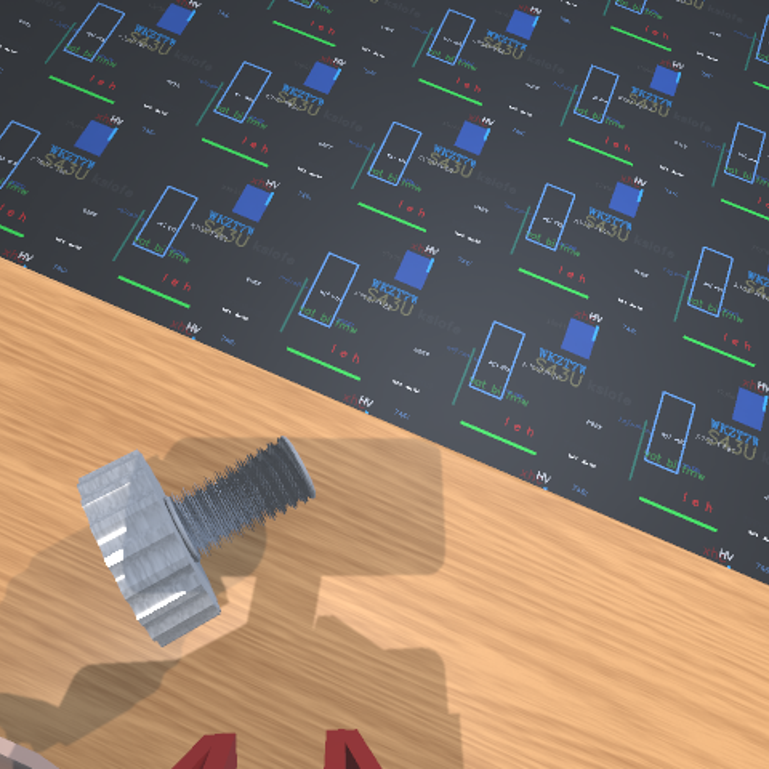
Should the TCP slide left or right to align with the bolt? Tell me briefly. Answer: Left, that's it.
Say whether the arm needs to shift left or right to align with the spot at pixel (683, 625). Tell me briefly. Answer: Right!
Which of the spot at pixel (37, 369) and the spot at pixel (377, 651) is closer to the fingertips of the robot arm? Tell me briefly. Answer: the spot at pixel (377, 651)
How far ahead of your fingertips is the bolt, counting only the way the gripper faces? Tell me briefly. Answer: 91 mm forward.
From the fingertips, how far forward (along the gripper axis) is the spot at pixel (683, 625)? Tell me briefly. Answer: 119 mm in the pointing direction.
